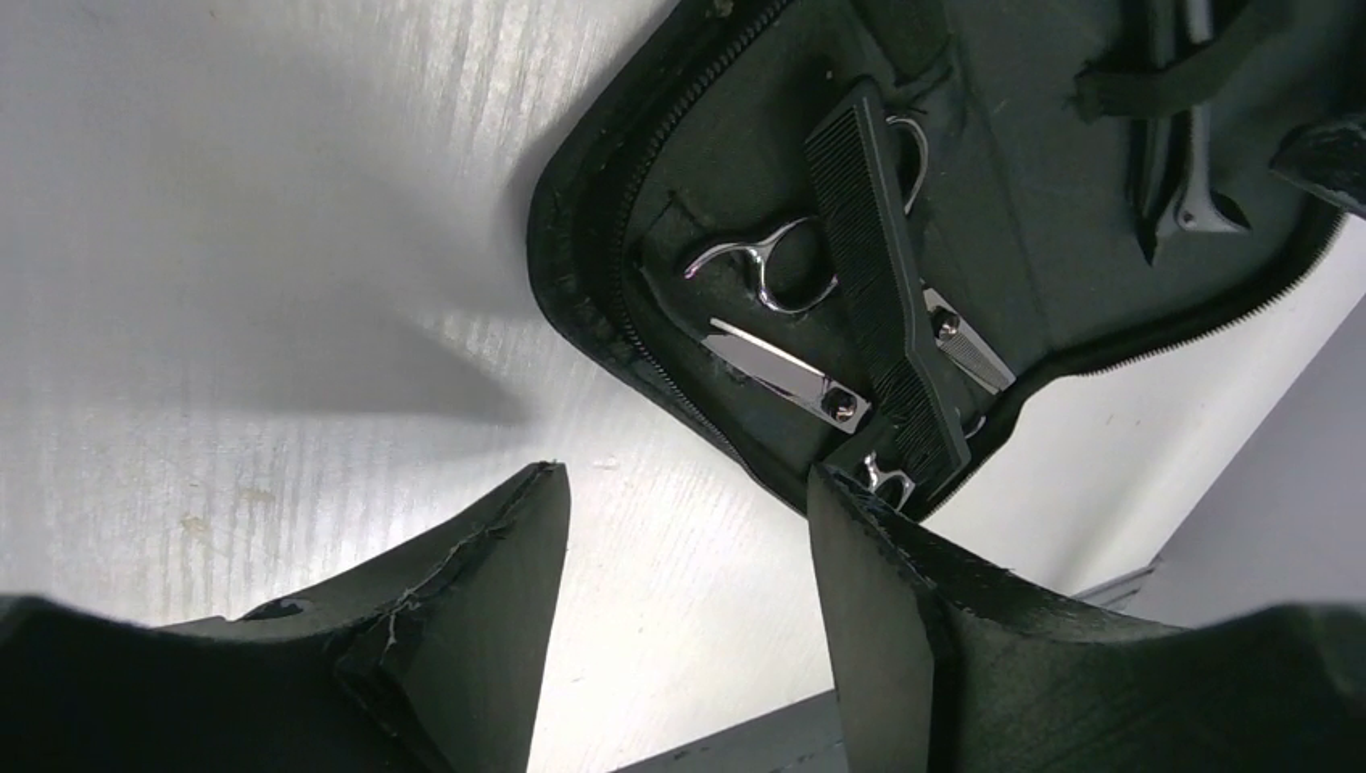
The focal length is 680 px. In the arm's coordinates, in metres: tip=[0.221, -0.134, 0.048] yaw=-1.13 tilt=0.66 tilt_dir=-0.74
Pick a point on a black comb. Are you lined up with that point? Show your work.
Black comb: at (870, 272)
Going straight down, the gripper lands at: (608, 413)
Gap right in the image ≈ 0.070 m
Gap up in the image ≈ 0.026 m
Image right, in the arm's axes = (cos(yaw), sin(yaw)) = (cos(-1.13), sin(-1.13)) = (0.427, -0.904)
Image up, in the arm's axes = (-sin(yaw), cos(yaw)) = (0.904, 0.427)
Move = gap right * image right + gap up * image up = 0.070 * (0.427, -0.904) + 0.026 * (0.904, 0.427) = (0.053, -0.052) m
Goal = tip + move = (0.221, -0.134) + (0.053, -0.052) = (0.274, -0.186) m
Length of the move = sqrt(0.053^2 + (-0.052)^2) = 0.074 m
Lined up (within 0.02 m)? 0.074 >= 0.02, so no
